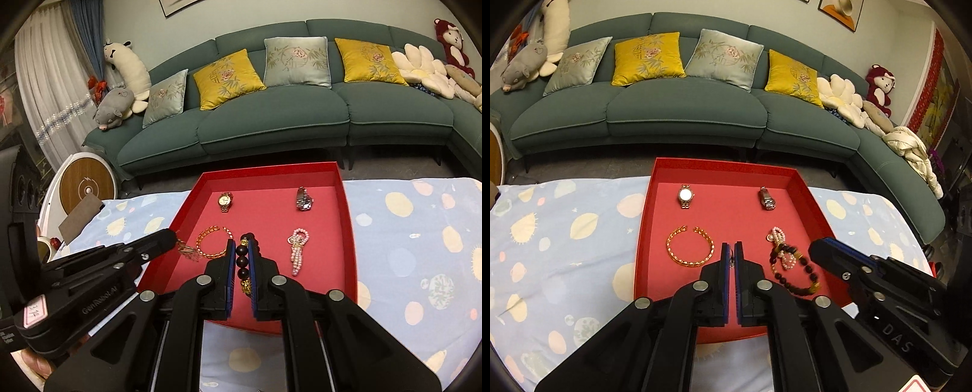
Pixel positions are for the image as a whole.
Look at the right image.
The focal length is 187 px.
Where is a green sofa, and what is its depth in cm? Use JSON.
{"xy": [685, 109], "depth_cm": 65.9}
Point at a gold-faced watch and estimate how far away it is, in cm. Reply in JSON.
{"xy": [685, 196], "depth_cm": 25.9}
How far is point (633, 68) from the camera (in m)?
0.702
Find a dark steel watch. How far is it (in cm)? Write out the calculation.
Pixel: (767, 199)
Edge pixels: (760, 187), (772, 210)
Span in pixels = √((772 - 760)² + (210 - 187)²) = 26 px
Physical span ≈ 4.2 cm
Distance = focal length × physical span / span in pixels = 187 × 4.2 / 26 = 30.2 cm
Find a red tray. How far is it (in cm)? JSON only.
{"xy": [646, 211], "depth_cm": 19.6}
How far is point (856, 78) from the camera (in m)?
1.230
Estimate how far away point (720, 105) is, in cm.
70.4
